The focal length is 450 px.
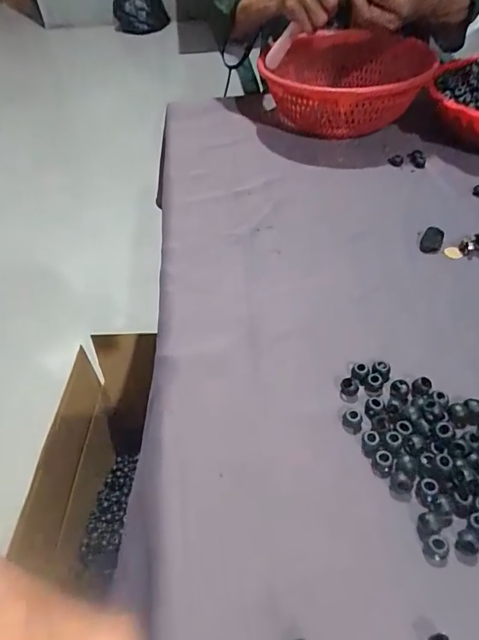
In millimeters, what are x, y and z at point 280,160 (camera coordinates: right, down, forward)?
(61, -240, 679)

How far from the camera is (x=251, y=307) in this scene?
46.5 cm

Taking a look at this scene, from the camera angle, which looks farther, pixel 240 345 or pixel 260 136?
pixel 260 136

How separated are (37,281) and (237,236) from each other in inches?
51.20

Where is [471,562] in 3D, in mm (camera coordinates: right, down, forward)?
(153, 159, 297)

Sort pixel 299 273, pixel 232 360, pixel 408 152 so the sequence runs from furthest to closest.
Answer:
pixel 408 152 > pixel 299 273 > pixel 232 360

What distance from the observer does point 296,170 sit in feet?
2.151

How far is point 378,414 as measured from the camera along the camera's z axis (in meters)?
0.367

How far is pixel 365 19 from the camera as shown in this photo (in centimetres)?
57.5

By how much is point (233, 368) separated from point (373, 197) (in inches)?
12.10

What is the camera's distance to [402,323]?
451 mm

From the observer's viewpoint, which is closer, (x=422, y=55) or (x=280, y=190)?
(x=280, y=190)

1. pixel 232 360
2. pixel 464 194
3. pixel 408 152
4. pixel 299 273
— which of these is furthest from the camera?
pixel 408 152

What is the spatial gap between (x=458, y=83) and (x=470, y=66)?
42mm

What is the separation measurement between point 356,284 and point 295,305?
72 mm

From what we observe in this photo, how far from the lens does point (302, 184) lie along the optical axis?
2.037 ft

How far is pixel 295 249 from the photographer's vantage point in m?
0.519

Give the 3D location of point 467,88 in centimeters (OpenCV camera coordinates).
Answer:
(32.7, -33.1, 64.9)

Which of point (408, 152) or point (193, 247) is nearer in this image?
point (193, 247)

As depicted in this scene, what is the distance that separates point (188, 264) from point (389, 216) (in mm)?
252

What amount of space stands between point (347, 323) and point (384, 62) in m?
0.565

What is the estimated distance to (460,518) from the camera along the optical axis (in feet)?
1.032

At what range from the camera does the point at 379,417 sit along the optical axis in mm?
365
